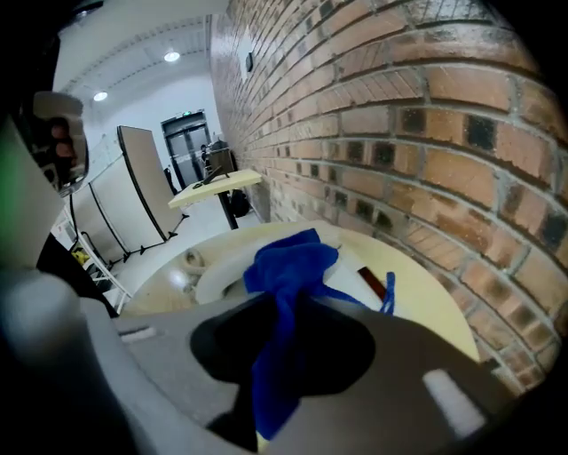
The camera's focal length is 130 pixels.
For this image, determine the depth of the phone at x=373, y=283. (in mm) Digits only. 107
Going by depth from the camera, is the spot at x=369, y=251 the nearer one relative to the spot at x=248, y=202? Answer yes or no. yes
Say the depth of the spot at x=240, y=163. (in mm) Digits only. 1957
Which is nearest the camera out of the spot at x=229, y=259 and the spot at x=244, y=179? spot at x=229, y=259
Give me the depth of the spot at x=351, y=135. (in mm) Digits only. 234
